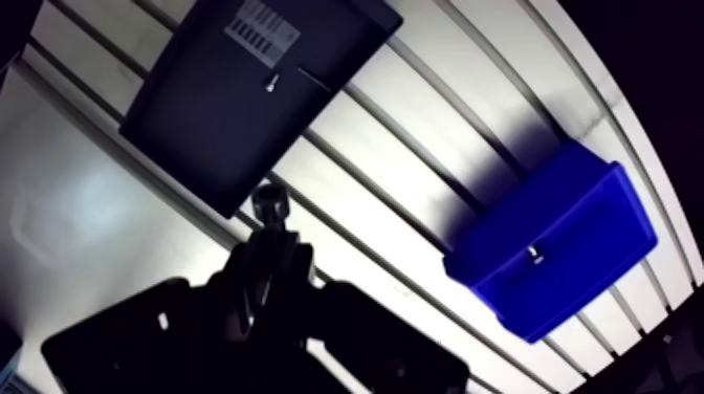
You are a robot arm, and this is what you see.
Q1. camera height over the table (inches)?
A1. Around 12.2 in.

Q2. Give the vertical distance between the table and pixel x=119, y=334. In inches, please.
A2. Around 9.2 in.

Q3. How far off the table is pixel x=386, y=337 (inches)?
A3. Around 9.1 in.

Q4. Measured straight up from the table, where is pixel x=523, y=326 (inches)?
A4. Around 2.2 in.

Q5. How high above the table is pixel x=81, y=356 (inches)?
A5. Around 9.7 in.

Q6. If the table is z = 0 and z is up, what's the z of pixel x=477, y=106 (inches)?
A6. Around 0.0 in.

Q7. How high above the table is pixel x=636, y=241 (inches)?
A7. Around 2.5 in.

